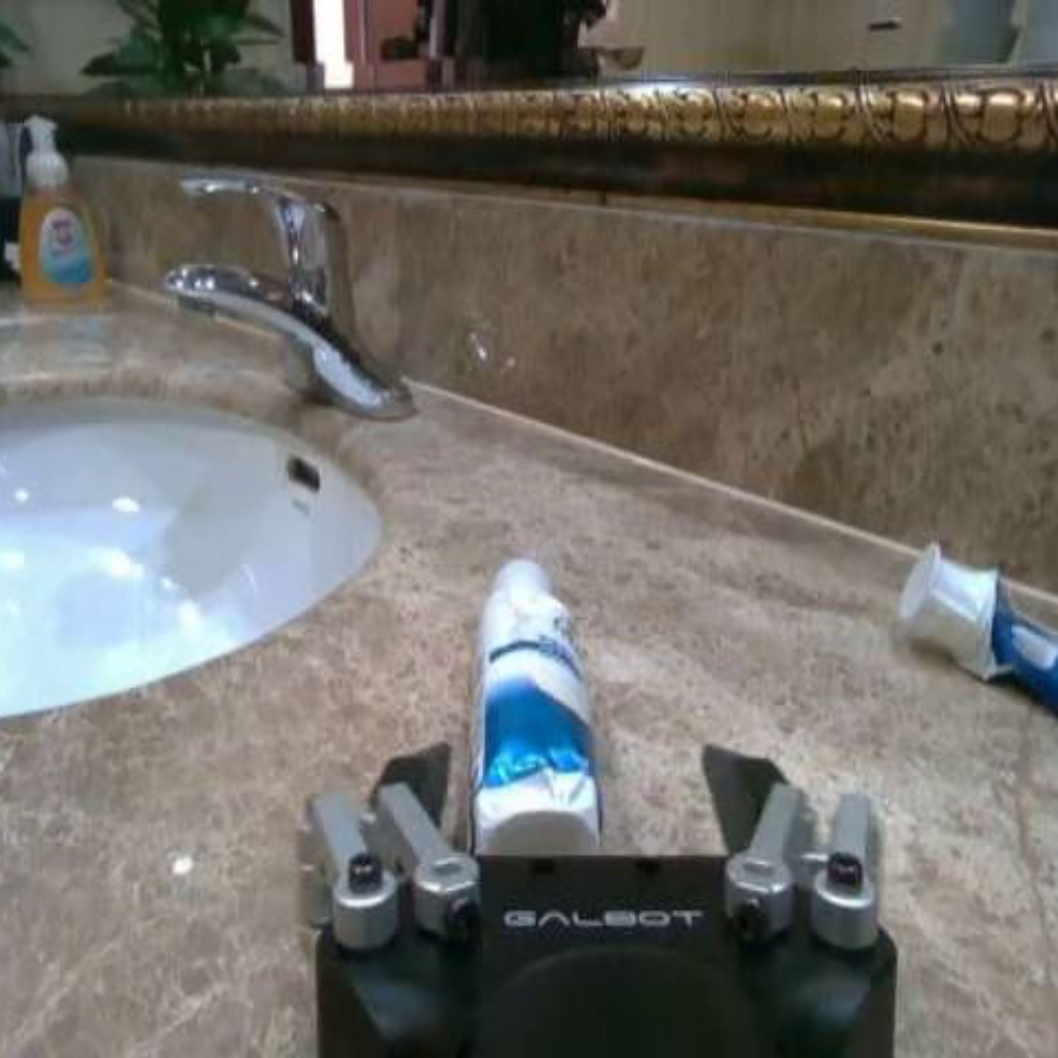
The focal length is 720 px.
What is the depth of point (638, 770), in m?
0.244
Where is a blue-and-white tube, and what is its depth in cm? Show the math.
Position in the image: (530, 699)
Endpoints: (474, 706), (589, 706)
Span in pixels = 589 - 474 = 115 px
Real span ≈ 3.3 cm
Distance from the camera = focal length * real span / span in pixels = 720 * 3.3 / 115 = 20.7 cm
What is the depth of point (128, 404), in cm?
60.3
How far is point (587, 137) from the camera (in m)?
0.443
